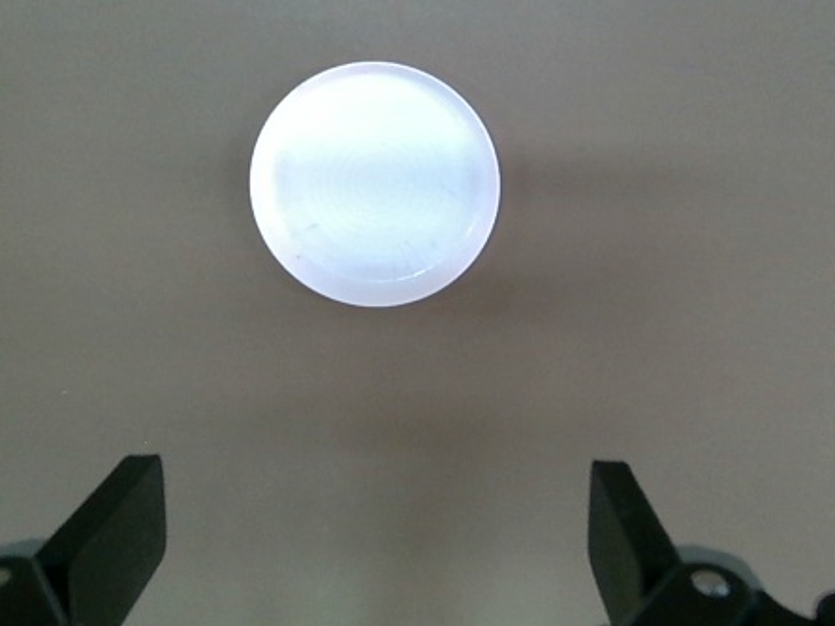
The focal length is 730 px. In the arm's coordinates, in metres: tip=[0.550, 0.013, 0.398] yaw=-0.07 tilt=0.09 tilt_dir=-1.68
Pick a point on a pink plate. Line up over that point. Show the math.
Pink plate: at (375, 185)
Spot straight below the gripper: (413, 186)
Offset right in the picture ≈ -0.029 m
Offset up in the picture ≈ 0.002 m
Picture right, in the arm's axes = (cos(yaw), sin(yaw)) = (cos(-0.07), sin(-0.07)) = (0.998, -0.070)
Picture up, in the arm's axes = (-sin(yaw), cos(yaw)) = (0.070, 0.998)
Move = offset right × picture right + offset up × picture up = -0.029 × (0.998, -0.070) + 0.002 × (0.070, 0.998) = (-0.029, 0.004) m
Goal = tip + move = (0.550, 0.013) + (-0.029, 0.004) = (0.521, 0.017) m
Distance to move = √((-0.029)² + 0.004²) = 0.029 m
Lined up before moving (within 0.02 m)? 0.029 ≥ 0.02, so no
